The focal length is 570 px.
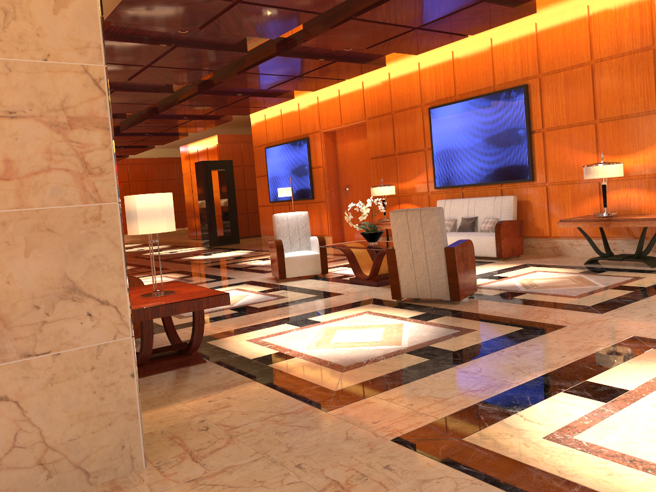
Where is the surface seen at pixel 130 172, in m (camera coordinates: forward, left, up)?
(26.51, 9.23, 2.40)

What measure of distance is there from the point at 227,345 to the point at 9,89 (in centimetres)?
289

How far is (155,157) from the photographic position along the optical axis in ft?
89.4

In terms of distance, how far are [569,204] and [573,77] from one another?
1.78m

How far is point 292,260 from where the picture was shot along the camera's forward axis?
318 inches

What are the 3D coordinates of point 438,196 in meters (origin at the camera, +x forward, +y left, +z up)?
(10.17, -1.98, 0.47)

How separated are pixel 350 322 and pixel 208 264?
266 inches

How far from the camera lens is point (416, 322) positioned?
491cm

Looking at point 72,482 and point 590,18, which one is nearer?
point 72,482

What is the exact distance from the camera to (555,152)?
27.1 ft

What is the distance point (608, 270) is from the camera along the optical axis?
6734 mm

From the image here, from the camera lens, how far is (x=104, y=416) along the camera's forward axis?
2446 mm

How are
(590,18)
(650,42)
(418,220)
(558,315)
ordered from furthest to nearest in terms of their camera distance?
(590,18) → (650,42) → (418,220) → (558,315)

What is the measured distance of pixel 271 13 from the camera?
6.47 meters

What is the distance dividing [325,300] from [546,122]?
4469mm

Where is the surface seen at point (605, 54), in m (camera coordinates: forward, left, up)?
(7.53, -3.69, 2.24)

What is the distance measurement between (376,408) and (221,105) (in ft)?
32.8

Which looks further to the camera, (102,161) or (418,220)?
(418,220)

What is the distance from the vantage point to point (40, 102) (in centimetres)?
232

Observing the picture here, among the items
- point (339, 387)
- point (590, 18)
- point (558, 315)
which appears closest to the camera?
point (339, 387)

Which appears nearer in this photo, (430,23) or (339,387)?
(339,387)

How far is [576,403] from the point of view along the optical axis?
113 inches

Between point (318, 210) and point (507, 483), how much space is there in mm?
11201
